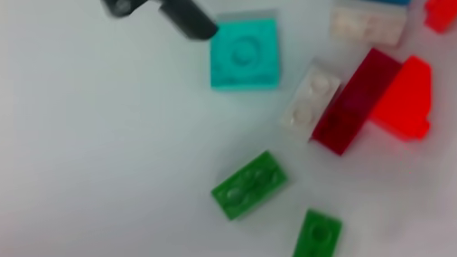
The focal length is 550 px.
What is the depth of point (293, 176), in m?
0.25
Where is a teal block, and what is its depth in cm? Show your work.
Location: (246, 52)
Opposite edges: (245, 19), (245, 90)
Apparent size = 90 - 19 = 71 px
Real size ≈ 3.4 cm
Distance = focal length * real size / apparent size = 550 * 3.4 / 71 = 26.3 cm
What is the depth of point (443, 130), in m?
0.24
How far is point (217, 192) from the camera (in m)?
0.24
